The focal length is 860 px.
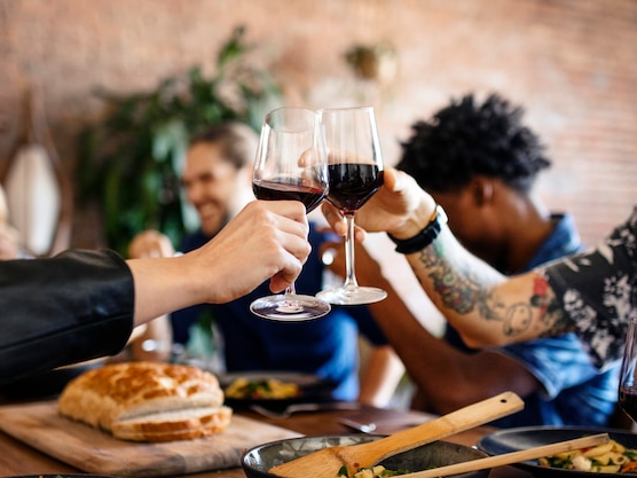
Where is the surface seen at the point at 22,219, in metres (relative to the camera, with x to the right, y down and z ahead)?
(-1.36, -0.09, 3.94)

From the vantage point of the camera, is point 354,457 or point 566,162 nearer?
point 354,457

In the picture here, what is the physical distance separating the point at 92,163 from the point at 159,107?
43cm

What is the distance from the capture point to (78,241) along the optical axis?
426 centimetres

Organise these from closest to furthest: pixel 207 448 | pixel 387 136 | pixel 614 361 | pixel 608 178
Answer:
pixel 207 448, pixel 614 361, pixel 387 136, pixel 608 178

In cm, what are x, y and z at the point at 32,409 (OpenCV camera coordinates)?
(-59, 35, 177)

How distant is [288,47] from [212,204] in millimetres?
1909

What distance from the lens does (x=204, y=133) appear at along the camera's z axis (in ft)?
11.1

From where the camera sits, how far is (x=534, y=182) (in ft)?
7.83

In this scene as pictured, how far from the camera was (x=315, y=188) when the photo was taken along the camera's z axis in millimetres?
1186

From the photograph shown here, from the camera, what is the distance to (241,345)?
2905 millimetres

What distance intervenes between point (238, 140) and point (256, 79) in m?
1.39

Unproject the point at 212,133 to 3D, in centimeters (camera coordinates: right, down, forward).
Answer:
(-42, -41, 335)

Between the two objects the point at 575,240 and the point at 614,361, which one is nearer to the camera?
the point at 614,361

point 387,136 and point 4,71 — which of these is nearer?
point 4,71

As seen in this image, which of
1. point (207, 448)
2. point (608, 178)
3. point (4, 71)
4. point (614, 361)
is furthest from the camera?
point (608, 178)

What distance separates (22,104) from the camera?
4065 mm

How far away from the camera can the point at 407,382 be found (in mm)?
4920

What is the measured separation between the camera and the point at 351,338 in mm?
2850

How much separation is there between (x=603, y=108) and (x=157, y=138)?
12.0 feet

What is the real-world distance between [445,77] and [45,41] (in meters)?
2.54

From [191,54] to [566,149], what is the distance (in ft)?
9.50

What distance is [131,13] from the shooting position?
171 inches
